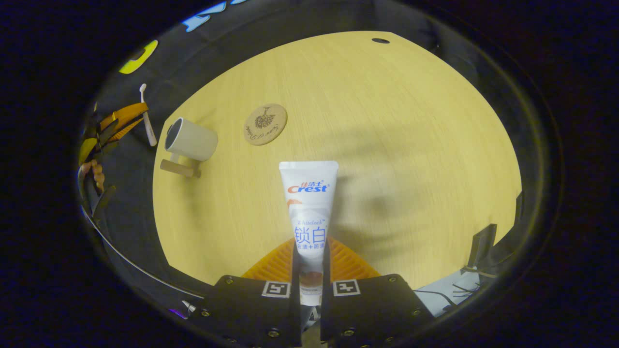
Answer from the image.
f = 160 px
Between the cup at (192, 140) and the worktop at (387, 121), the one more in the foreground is the worktop.
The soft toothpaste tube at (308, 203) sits 11.0 cm from the camera.
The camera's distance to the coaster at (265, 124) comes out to 27.1 cm.
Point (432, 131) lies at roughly 18.2 cm from the camera.
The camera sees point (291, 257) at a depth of 10.8 cm.
